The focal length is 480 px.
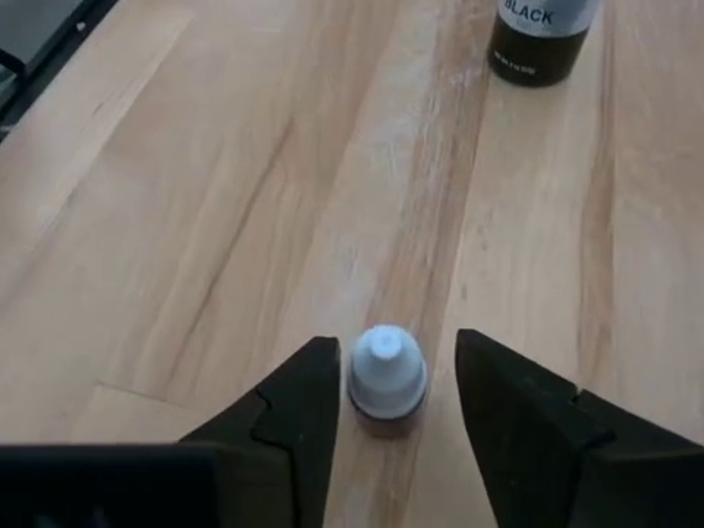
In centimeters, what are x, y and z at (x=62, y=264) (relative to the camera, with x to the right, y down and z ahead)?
(-10.0, 0.0, 16.2)

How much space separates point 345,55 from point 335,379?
16.7 cm

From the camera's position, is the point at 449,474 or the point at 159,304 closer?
the point at 449,474

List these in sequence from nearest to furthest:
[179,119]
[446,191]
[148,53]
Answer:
[446,191]
[179,119]
[148,53]

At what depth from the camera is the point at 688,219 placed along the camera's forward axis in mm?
155

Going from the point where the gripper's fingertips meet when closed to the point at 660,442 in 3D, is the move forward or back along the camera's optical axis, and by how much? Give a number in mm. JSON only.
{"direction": "back", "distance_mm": 51}

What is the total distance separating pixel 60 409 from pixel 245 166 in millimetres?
100

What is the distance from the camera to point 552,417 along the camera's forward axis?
0.211 feet

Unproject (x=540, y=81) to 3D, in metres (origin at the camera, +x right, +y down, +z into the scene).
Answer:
(0.074, -0.072, 0.186)

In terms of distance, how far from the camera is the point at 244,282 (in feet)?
0.500

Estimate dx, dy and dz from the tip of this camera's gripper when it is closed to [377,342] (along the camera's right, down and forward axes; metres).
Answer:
(-0.004, -0.001, 0.002)

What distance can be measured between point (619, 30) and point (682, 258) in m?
0.116

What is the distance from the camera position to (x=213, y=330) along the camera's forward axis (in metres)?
0.144

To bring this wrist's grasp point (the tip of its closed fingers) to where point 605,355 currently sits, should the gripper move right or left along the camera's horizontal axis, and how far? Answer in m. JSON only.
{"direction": "right", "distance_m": 0.061}

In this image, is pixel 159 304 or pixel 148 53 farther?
pixel 148 53

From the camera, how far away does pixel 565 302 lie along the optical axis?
0.141 m

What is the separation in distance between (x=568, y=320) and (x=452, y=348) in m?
0.036

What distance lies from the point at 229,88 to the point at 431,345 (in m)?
0.141

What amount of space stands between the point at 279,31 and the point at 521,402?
0.207 metres

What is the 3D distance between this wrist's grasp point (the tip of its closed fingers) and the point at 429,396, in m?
0.029

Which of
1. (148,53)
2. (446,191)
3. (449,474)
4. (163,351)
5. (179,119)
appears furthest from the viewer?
(148,53)

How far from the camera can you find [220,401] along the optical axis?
133 millimetres

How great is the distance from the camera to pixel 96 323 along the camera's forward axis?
0.149 metres

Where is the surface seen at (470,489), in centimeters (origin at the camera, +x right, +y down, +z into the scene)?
(2.9, 5.6, 11.7)

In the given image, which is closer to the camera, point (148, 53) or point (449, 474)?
point (449, 474)

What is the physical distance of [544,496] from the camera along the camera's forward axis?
6.6 cm

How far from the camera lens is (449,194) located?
0.165 meters
